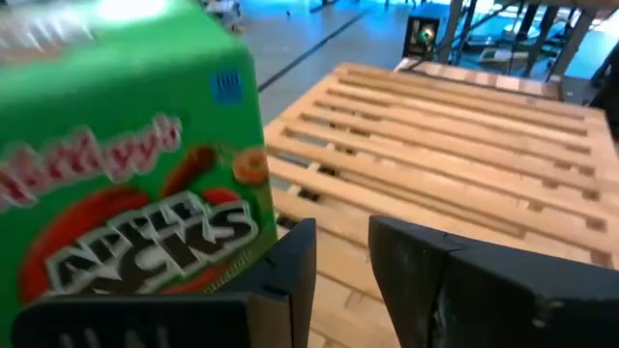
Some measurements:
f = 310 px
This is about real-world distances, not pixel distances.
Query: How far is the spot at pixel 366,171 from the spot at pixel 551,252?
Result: ~11 cm
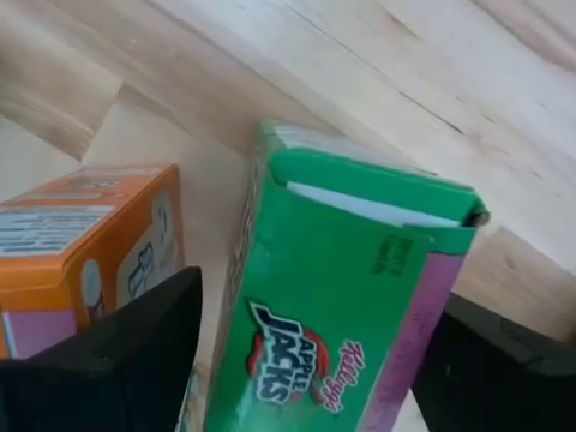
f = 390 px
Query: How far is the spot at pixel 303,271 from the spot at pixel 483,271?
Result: ~18 cm
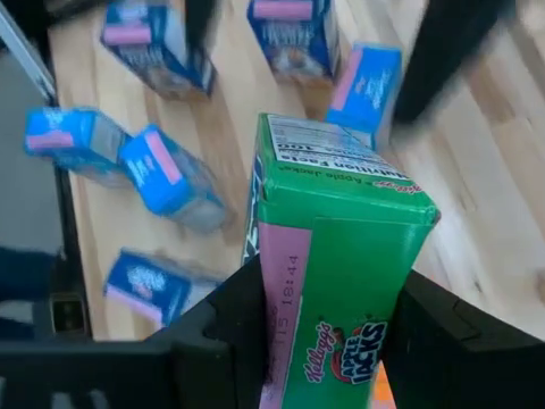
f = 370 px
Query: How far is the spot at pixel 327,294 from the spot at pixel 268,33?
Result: ~33 cm
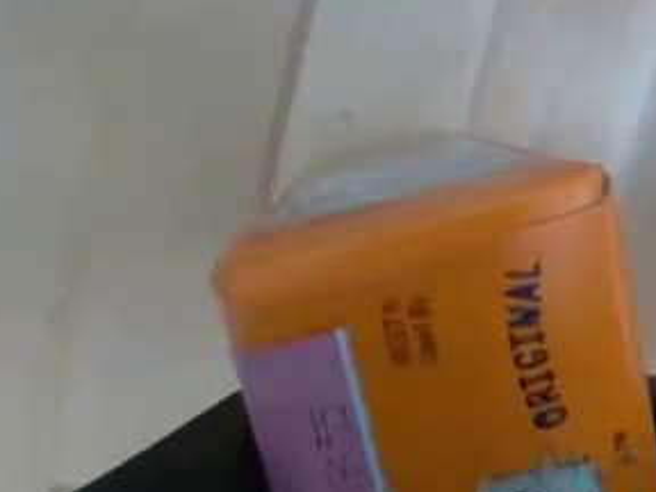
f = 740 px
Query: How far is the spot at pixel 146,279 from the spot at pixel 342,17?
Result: ~9 cm
